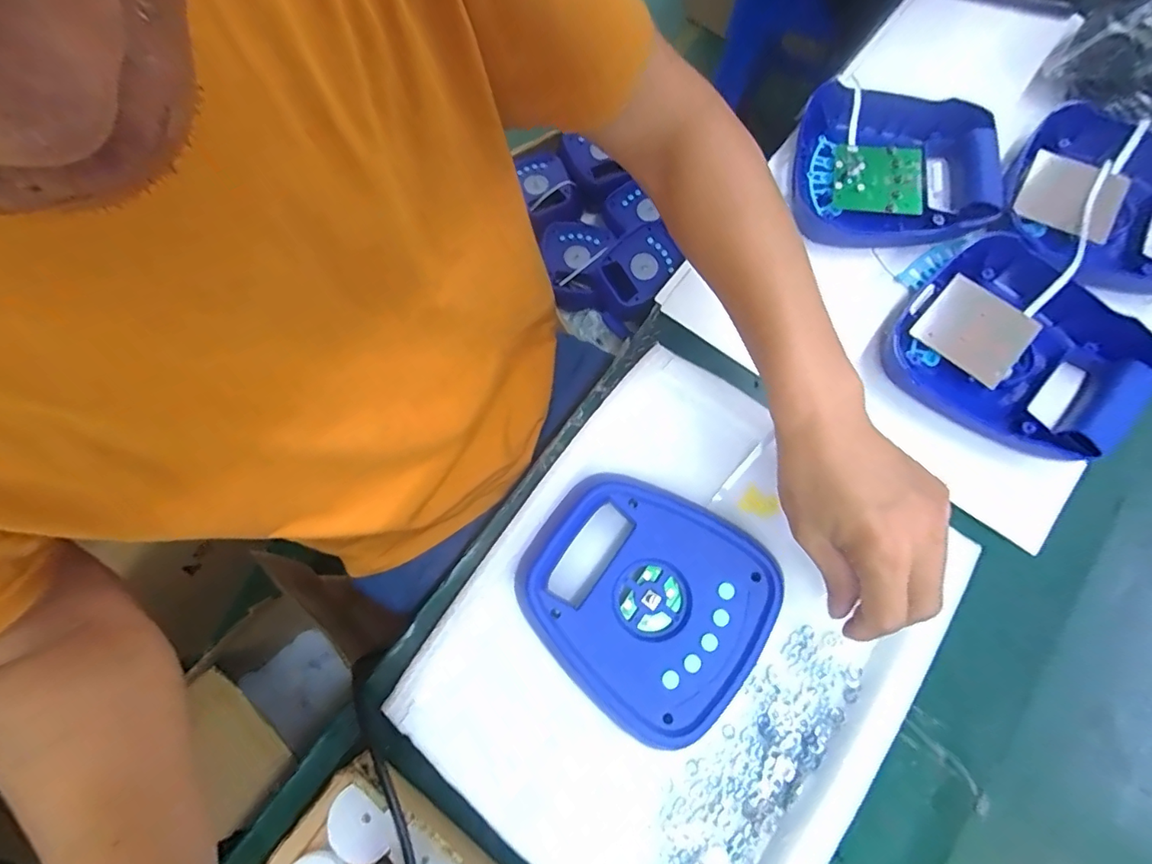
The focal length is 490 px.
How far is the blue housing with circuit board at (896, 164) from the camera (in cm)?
48.4
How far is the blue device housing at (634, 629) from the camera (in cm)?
36.2
